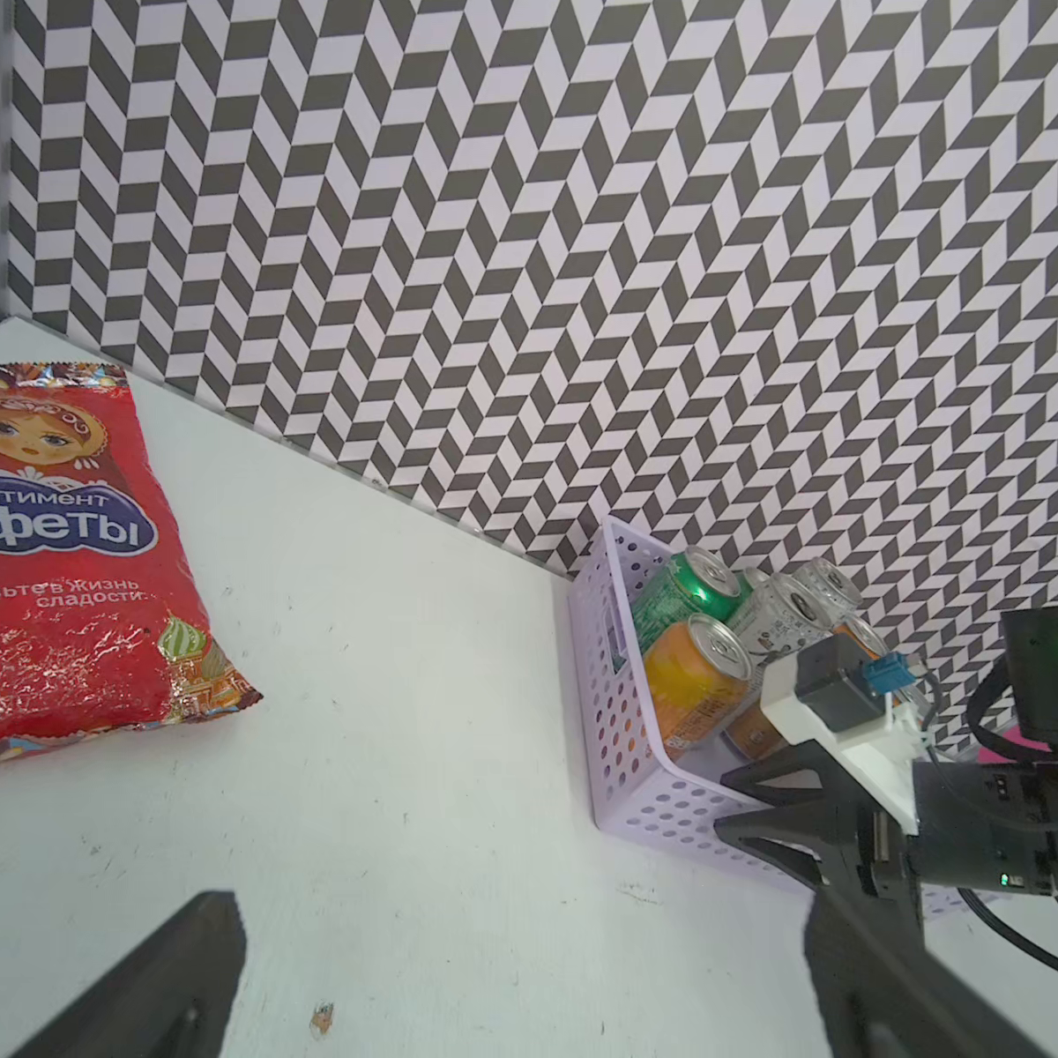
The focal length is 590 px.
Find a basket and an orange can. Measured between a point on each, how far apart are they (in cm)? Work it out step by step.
Basket: pixel (659, 802), depth: about 37.5 cm
Orange can: pixel (695, 659), depth: about 39.5 cm
Difference across the image: about 8.7 cm
Depth difference = 39.5 - 37.5 = 2.0 cm
Distance = sqrt(difference across the image^2 + depth difference^2) = sqrt(8.7^2 + 2.0^2) = 8.9 cm
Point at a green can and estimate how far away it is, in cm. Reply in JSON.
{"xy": [695, 585], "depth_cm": 48.2}
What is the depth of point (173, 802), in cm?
27.9
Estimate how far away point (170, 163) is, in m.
0.418
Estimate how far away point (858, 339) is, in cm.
49.9
